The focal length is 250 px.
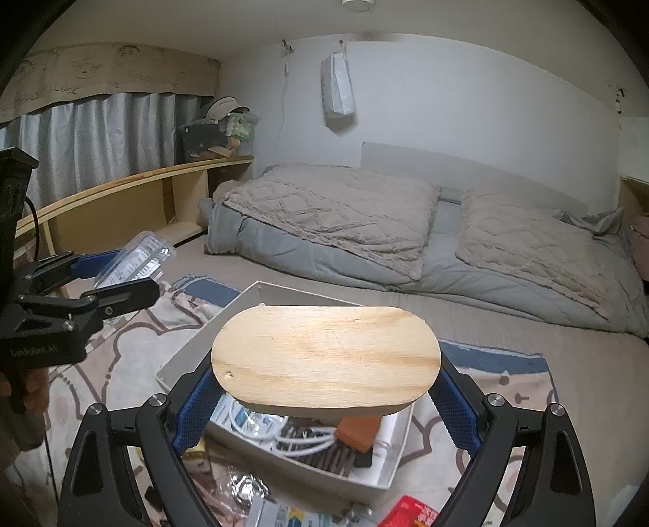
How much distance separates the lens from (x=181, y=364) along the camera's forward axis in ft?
0.987

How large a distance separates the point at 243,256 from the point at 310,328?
31.12 inches

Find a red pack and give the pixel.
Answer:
[409, 513]

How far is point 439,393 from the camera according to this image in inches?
3.46

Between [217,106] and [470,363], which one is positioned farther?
[217,106]

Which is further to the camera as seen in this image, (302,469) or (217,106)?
(217,106)

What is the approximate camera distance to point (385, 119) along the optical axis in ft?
2.899

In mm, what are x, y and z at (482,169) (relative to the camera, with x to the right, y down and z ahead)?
(646, -454, 823)

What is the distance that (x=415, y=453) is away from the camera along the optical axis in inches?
10.86

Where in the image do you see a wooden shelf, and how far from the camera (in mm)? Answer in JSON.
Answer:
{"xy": [121, 182], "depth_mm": 539}

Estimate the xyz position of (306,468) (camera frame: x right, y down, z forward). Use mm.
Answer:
(-18, 171, 179)

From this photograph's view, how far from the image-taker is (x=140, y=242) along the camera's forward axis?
174mm

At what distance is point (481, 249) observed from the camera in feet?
2.128

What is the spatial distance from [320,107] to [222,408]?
1.159 metres

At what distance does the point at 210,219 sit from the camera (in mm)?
792

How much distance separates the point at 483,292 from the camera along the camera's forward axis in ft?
2.047

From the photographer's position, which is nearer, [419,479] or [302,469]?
[302,469]

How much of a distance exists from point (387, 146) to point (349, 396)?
1073 mm

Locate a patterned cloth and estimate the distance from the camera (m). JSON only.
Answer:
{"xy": [121, 364], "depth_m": 0.350}

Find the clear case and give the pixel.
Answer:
[134, 260]

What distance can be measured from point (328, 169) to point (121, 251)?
908 mm

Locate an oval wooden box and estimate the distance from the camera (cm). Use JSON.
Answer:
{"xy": [324, 357], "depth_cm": 9.0}
